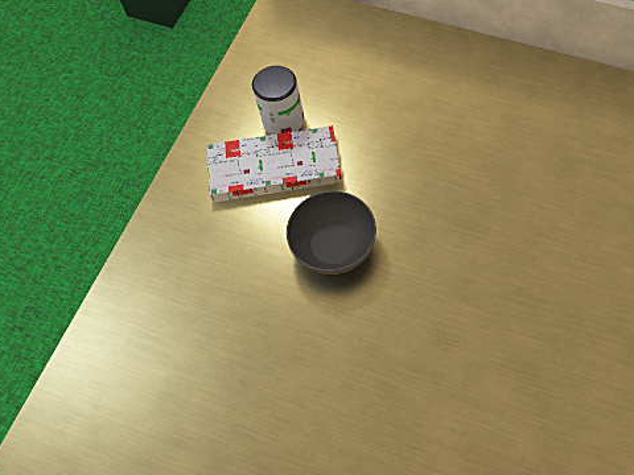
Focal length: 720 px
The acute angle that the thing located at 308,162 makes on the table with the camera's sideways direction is 7°.
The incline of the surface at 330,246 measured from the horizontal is 0°.
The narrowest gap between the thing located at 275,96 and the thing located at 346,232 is 0.156 m.
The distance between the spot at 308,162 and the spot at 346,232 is 0.139 m.
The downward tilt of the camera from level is 63°.
